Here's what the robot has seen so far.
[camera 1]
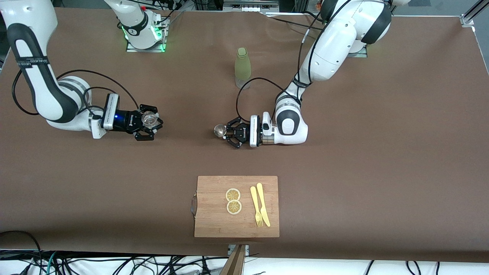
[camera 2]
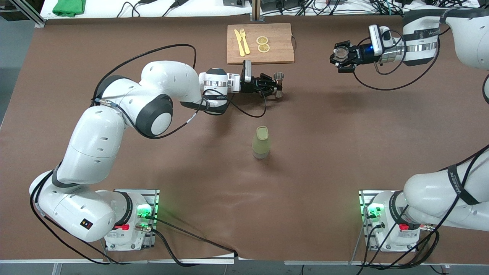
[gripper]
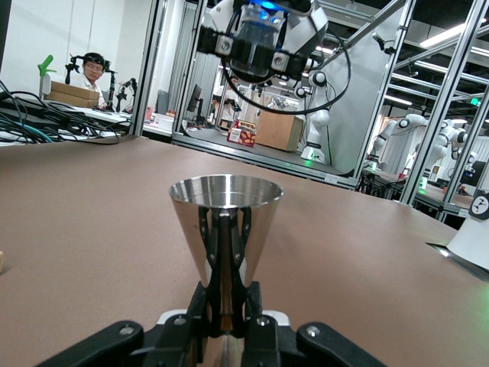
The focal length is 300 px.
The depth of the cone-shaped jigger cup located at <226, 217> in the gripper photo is 4.1 inches.
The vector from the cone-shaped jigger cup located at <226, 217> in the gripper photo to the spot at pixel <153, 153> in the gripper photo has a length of 35.4 inches.
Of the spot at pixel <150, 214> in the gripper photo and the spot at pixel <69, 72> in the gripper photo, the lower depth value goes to the spot at pixel <150, 214> in the gripper photo.
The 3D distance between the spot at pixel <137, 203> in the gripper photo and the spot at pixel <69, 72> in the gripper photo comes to 93.9 inches.
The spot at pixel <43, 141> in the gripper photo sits 28.6 inches from the camera.
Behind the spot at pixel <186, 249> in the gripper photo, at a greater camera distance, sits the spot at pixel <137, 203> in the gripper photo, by 4.4 inches.
